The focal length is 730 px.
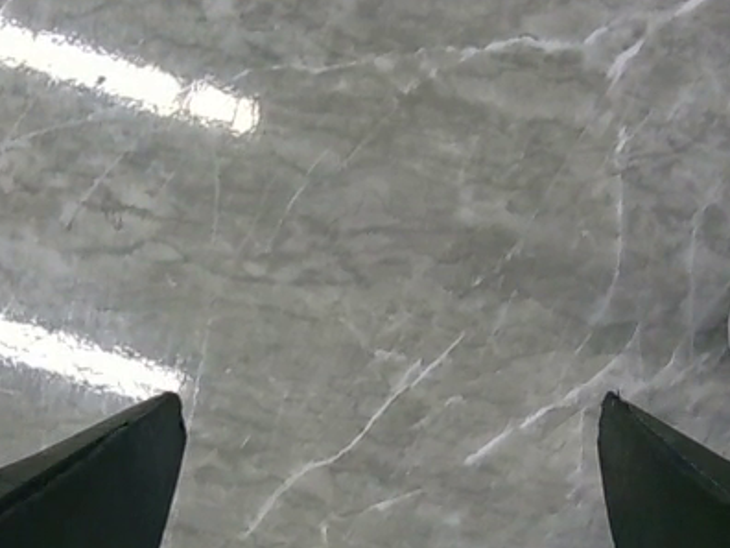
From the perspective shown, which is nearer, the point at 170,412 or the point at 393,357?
the point at 170,412

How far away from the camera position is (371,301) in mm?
313

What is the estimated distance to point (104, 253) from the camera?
1.040 ft

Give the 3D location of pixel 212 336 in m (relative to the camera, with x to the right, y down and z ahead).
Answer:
(-0.065, 0.027, 0.316)

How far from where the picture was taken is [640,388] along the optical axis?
30.9cm

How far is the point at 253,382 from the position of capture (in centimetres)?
31.6

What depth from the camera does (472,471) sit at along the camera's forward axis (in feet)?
1.026

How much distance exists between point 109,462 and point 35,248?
22.9 centimetres

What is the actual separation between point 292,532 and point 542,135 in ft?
0.670

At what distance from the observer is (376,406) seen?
0.314 meters

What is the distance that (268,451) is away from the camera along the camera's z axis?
316mm

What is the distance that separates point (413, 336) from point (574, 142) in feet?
0.352

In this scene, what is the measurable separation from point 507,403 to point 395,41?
16.1cm

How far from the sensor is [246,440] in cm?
31.7

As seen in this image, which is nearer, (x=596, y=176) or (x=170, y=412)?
(x=170, y=412)

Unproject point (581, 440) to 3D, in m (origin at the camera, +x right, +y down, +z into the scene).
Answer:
(0.096, 0.073, 0.311)

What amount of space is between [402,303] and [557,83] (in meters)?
0.114

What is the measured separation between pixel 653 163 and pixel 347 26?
0.142 meters

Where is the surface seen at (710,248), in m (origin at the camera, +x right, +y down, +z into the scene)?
(0.150, -0.011, 0.306)

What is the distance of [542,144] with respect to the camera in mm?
308
